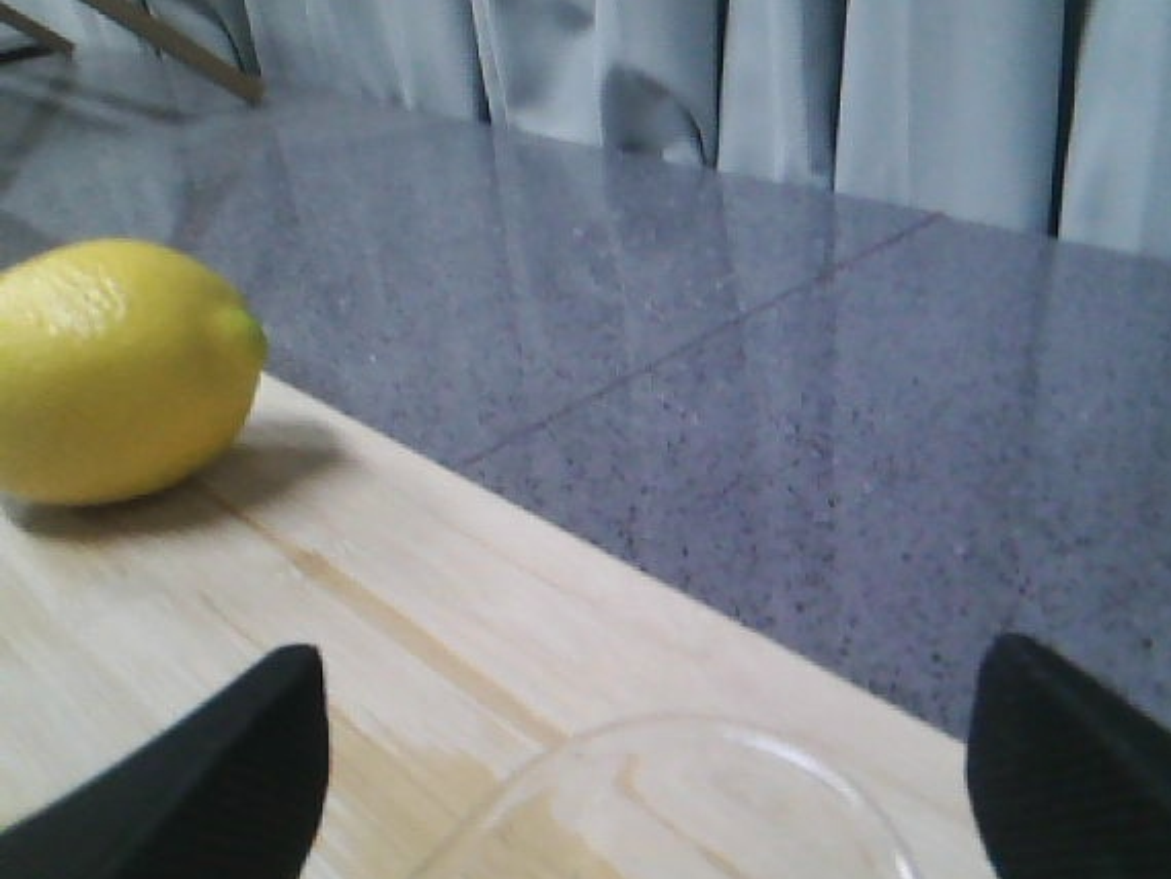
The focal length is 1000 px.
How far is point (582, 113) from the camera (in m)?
0.675
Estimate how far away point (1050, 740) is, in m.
0.099
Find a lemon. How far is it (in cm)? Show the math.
Pixel: (130, 346)
Opposite edges: (133, 241), (133, 495)
Apparent size = 495 - 241 = 254 px
Real size ≈ 6.5 cm
Depth = focal length * real size / apparent size = 1000 * 6.5 / 254 = 25.6 cm
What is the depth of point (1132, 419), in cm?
32.4
